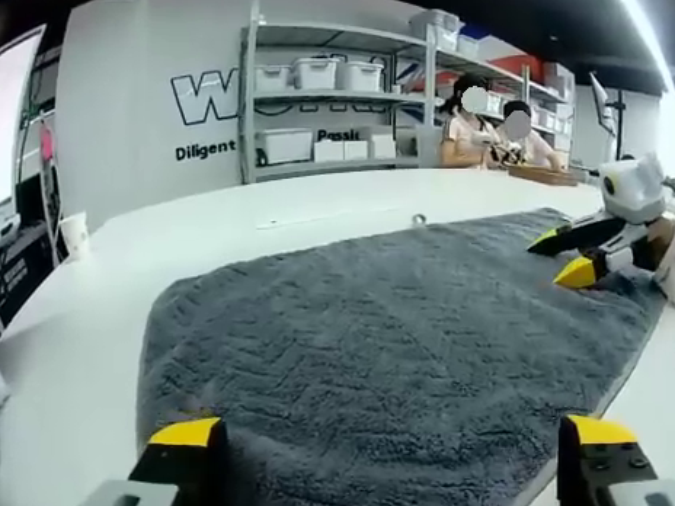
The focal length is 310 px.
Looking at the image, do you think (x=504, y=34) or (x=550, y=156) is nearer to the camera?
(x=550, y=156)

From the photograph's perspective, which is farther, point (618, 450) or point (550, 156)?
point (550, 156)

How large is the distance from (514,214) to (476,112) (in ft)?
4.524

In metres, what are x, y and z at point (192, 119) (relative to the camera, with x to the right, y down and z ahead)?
(-1.259, -1.137, 2.237)

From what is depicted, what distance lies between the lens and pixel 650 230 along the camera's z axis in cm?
19.7

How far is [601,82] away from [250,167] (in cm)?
617.4

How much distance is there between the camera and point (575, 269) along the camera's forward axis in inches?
9.28

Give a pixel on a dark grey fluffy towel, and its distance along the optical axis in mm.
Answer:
(384, 333), 202 mm

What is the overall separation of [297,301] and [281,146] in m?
2.251

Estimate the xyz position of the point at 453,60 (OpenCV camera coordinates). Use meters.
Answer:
(1.076, -2.043, 2.575)

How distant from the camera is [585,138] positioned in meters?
3.604

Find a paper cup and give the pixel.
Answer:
[74,234]

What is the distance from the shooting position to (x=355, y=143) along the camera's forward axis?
101.03 inches

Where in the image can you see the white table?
(93,361)

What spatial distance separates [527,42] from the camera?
10.400ft

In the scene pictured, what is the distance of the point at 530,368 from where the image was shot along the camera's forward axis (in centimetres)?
15.3

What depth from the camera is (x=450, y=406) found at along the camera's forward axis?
0.448 feet

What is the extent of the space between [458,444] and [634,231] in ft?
0.972

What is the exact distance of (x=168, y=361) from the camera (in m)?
0.180

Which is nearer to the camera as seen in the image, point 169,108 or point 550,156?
point 550,156
